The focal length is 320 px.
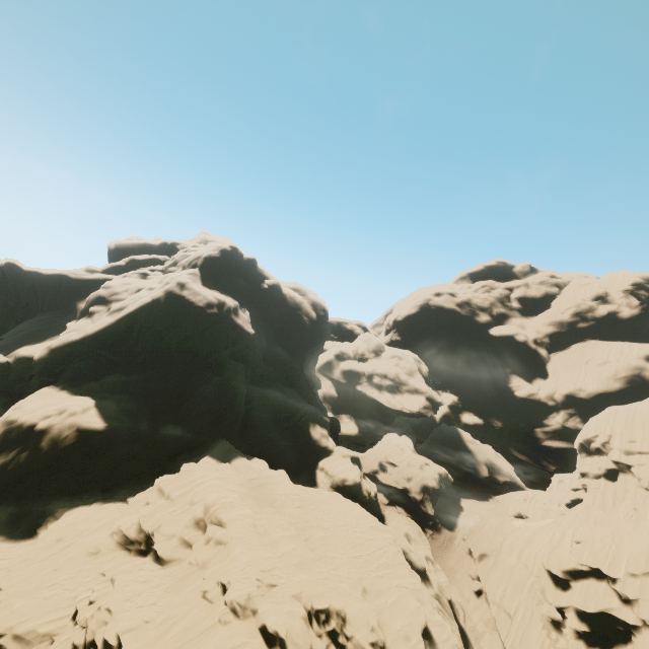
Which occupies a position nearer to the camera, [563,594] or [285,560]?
[285,560]

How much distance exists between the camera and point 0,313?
47031 millimetres

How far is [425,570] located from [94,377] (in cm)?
4347

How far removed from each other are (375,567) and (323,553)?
4.69m

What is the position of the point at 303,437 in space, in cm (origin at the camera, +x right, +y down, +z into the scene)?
(-311, 1692, 4856)

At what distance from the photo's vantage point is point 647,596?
28844mm

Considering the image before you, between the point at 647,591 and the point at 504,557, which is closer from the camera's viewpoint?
the point at 647,591

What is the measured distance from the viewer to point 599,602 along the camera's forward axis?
31406mm

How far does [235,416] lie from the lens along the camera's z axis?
142 feet

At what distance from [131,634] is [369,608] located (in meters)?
14.7

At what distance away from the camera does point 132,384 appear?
38.6 m

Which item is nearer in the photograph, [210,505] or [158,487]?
[210,505]

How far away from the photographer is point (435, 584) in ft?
119

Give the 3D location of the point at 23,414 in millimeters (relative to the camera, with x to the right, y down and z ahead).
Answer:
(-27334, 8159, 29500)

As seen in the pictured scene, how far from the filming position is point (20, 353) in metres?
37.6

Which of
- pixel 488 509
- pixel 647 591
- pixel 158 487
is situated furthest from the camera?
pixel 488 509

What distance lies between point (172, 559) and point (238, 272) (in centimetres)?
4816

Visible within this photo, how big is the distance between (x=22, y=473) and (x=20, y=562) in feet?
26.3

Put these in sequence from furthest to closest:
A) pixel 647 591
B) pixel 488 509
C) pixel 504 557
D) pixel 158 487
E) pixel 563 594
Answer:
pixel 488 509
pixel 504 557
pixel 563 594
pixel 647 591
pixel 158 487

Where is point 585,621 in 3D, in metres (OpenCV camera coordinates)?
(25.85, 29.36, 32.12)

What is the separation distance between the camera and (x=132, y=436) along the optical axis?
33.3 meters

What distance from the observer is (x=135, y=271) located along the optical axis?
53438mm

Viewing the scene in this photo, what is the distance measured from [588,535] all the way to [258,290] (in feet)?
193
